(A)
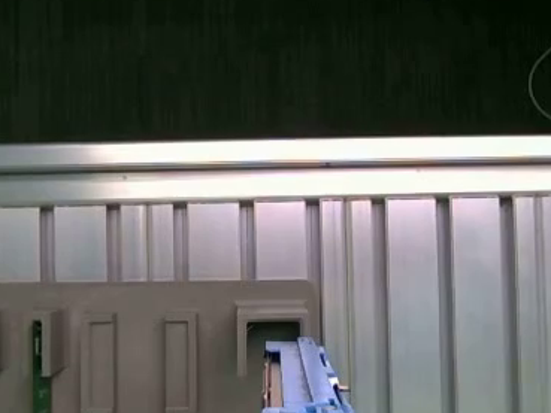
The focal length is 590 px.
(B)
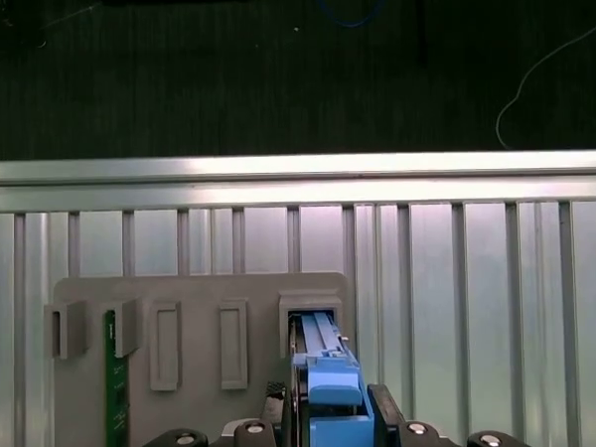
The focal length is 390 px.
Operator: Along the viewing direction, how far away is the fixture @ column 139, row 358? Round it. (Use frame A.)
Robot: The camera's distance to the fixture @ column 139, row 358 comes out to 34 centimetres.
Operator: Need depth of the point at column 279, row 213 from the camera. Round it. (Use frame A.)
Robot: The distance from the camera to the point at column 279, row 213 is 36 centimetres.
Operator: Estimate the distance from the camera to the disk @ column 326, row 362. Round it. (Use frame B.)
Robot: The distance between the lens and the disk @ column 326, row 362 is 13 centimetres.
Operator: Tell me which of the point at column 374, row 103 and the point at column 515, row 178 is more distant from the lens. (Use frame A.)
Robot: Of the point at column 374, row 103 and the point at column 515, row 178, the more distant from the viewpoint is the point at column 374, row 103.
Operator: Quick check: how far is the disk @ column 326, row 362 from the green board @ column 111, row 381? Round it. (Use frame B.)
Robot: The 3D distance between the disk @ column 326, row 362 and the green board @ column 111, row 381 comes to 18 centimetres.
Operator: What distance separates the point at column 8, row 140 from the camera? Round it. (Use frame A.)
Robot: The image puts the point at column 8, row 140 at a depth of 118 centimetres.
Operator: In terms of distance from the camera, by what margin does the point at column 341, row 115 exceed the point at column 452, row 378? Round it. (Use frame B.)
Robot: From the camera, the point at column 341, row 115 is more distant than the point at column 452, row 378 by 79 centimetres.
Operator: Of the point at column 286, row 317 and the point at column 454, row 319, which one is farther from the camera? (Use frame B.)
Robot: When the point at column 454, row 319 and the point at column 286, row 317 are compared by camera distance, the farther is the point at column 454, row 319.
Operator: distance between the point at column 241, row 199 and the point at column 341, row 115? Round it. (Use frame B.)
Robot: The distance of the point at column 241, row 199 from the point at column 341, row 115 is about 85 centimetres.
